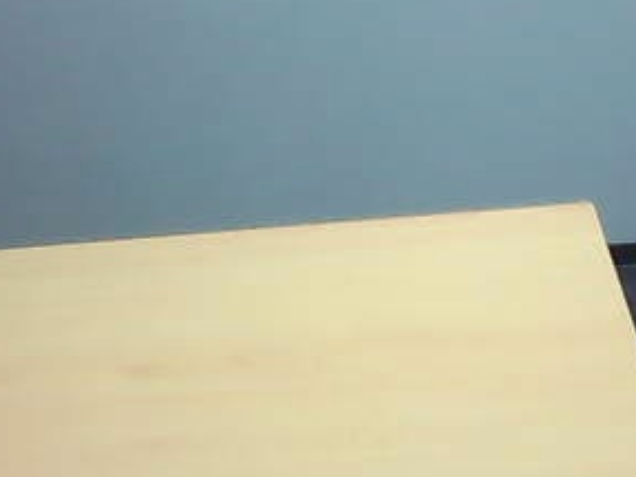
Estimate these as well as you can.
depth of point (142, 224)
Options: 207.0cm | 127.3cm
207.0cm
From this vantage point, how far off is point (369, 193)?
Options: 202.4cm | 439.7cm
202.4cm
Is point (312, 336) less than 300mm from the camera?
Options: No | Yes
No
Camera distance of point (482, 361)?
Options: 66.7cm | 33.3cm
66.7cm
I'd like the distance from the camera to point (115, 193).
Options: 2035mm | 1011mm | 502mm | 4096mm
2035mm
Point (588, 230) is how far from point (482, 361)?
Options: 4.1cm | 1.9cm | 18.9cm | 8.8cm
18.9cm
